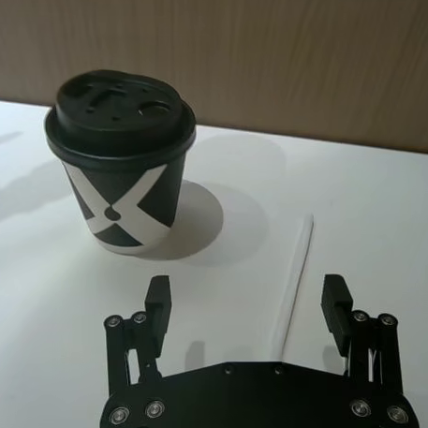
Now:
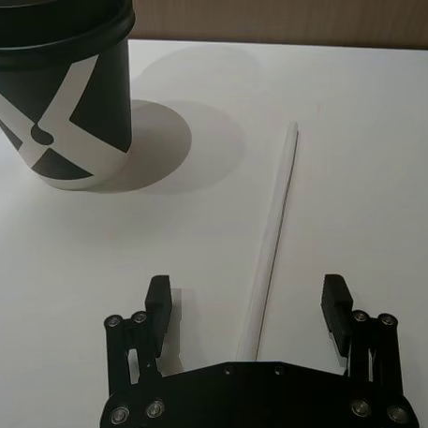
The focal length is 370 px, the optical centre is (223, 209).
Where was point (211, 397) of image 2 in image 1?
on the gripper
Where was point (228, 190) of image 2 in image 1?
[250, 267]
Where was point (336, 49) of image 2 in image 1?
[352, 146]
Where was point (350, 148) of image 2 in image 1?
[357, 238]
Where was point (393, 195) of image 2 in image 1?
[391, 284]
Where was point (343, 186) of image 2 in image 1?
[348, 273]
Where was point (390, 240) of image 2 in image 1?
hidden
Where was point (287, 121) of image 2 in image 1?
[305, 209]
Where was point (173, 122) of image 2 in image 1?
[209, 201]
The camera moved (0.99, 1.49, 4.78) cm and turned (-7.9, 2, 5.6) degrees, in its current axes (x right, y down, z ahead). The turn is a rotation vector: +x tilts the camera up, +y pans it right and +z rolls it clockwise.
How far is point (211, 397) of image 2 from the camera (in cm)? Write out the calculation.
Match in image 1: it moves with the camera, so can't triangulate
Depth by eye ≈ 10.5 cm
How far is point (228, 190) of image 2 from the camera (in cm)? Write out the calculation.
Match in image 1: (250, 267)
Lens distortion: small
With the camera's turn undone = (250, 267) rotated by (7.9, -2, -5.6) degrees = (240, 213)
Parallax in y = 213 - 190 = 23 px
Pixels from centre = 213 - 209 = 4 px
Depth = (focal length · move down - pixels from centre · move ahead) / parallax = (370 · 1.49 - 4 · 4.78) / 23 = (551.3 - 19.12) / 23 = 532.18 / 23 = 23.1 cm
